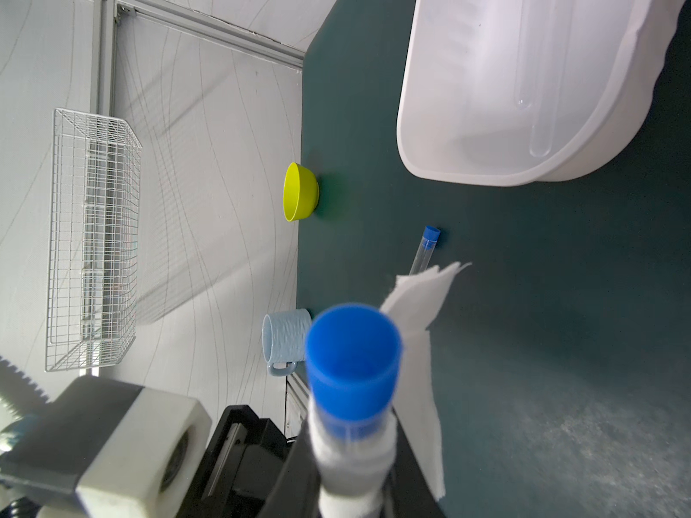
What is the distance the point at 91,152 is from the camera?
0.53 meters

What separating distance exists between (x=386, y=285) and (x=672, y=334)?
0.25m

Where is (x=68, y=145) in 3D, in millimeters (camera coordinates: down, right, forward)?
(-191, -500, 518)

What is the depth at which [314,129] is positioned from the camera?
62.1 cm

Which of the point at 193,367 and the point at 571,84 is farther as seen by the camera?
the point at 193,367

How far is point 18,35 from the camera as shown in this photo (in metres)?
0.49

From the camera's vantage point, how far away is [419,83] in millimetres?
247

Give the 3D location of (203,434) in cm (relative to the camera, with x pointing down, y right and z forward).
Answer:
(6.2, -5.4, 11.0)

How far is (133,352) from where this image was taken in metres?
0.59

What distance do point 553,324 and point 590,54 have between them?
0.17 metres

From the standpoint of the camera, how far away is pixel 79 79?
20.92 inches

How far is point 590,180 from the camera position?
7.39 inches

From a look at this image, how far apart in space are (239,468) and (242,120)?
0.69 meters

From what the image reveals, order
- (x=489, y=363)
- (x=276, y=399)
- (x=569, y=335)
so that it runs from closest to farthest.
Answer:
(x=569, y=335), (x=489, y=363), (x=276, y=399)

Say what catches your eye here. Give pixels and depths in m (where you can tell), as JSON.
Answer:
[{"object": "blue cap", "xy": [354, 359]}, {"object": "light-blue mug", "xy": [284, 341], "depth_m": 0.555}]

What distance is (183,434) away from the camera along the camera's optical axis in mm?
98

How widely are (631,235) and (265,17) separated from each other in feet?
2.42

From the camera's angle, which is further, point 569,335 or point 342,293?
point 342,293
